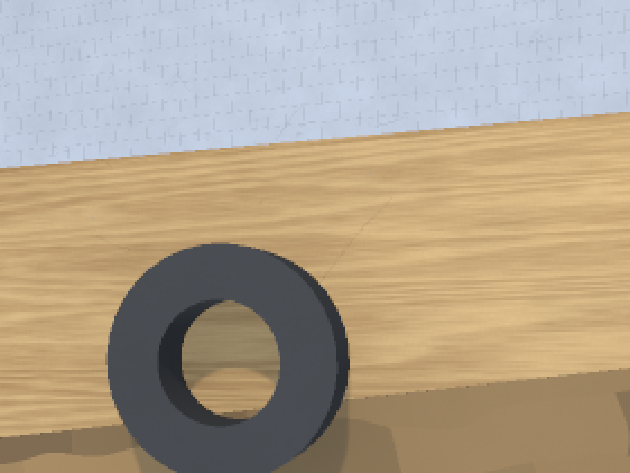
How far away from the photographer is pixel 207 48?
91.8 centimetres

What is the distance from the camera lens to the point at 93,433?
0.892 feet

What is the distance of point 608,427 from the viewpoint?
248mm

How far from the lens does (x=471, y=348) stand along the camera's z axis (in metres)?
0.256

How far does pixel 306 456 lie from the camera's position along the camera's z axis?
260mm

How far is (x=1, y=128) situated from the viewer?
952 mm

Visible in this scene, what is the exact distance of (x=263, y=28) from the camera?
2.982 ft

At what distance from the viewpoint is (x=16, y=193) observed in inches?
11.12

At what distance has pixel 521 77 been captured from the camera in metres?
0.864
